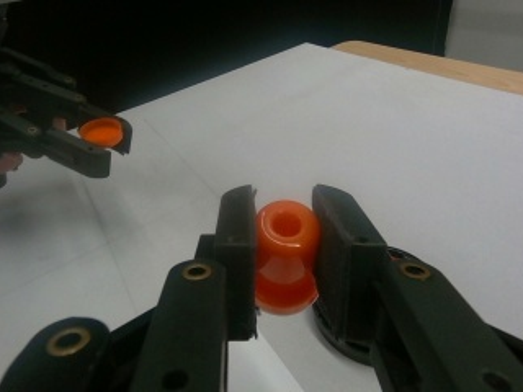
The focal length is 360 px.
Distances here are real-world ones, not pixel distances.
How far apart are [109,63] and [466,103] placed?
46.4 centimetres

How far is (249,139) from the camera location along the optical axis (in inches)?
14.17

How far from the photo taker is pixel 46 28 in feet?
1.514

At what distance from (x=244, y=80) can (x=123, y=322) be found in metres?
0.364

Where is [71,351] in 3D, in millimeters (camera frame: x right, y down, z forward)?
(-29, 23, 52)

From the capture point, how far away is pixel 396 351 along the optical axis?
6.5cm

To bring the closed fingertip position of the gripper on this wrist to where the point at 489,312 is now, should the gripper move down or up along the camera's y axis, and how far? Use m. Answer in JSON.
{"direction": "down", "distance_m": 0.053}

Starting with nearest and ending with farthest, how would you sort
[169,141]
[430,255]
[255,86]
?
[430,255]
[169,141]
[255,86]

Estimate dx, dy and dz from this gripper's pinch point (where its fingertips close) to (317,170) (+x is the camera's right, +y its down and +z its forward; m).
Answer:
(0.041, -0.028, 0.189)

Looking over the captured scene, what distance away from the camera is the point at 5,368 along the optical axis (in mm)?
200

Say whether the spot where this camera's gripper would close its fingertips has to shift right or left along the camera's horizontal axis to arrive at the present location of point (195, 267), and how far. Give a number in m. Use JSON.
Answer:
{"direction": "left", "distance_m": 0.019}

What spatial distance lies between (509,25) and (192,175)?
1614 millimetres

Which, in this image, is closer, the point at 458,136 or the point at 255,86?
the point at 458,136

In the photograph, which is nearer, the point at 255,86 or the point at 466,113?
the point at 466,113

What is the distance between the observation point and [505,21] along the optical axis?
139.5cm

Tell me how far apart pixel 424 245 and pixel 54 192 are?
325 millimetres

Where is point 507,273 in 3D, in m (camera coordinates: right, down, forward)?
(0.137, 0.043, 0.200)

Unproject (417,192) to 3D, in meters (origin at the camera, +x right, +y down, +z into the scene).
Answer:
(0.114, -0.003, 0.262)

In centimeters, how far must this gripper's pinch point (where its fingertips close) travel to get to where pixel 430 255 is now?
14.5

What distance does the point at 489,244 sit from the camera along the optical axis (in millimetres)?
217

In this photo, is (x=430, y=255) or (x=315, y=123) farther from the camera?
(x=315, y=123)

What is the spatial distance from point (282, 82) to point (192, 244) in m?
0.286

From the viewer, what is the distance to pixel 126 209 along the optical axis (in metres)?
0.300

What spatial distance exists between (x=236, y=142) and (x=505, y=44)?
1.564 metres

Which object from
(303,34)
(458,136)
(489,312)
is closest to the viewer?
(489,312)

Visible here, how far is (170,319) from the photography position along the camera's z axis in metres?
0.054

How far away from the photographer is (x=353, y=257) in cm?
7.1
